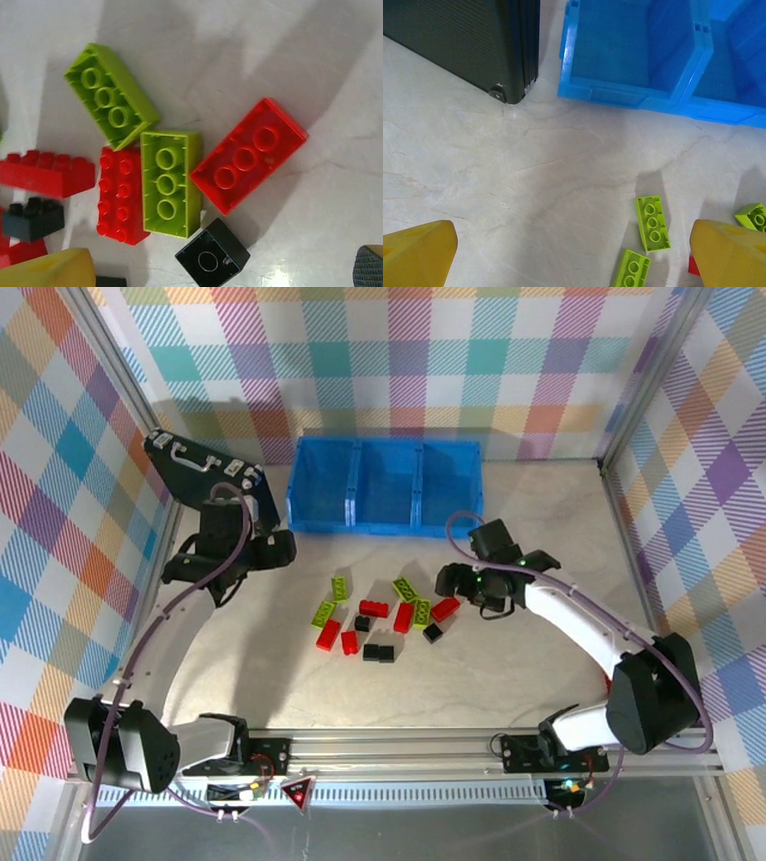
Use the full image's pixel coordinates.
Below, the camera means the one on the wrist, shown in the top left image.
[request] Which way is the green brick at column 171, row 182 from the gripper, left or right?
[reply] Left
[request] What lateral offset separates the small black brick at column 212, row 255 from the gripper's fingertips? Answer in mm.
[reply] Left 6 mm
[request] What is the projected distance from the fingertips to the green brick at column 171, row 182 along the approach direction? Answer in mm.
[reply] Roughly 106 mm
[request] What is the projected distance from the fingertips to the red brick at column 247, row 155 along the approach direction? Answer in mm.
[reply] Roughly 92 mm
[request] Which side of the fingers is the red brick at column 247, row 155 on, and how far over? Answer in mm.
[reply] Right 14 mm
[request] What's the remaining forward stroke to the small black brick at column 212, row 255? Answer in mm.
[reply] Roughly 76 mm
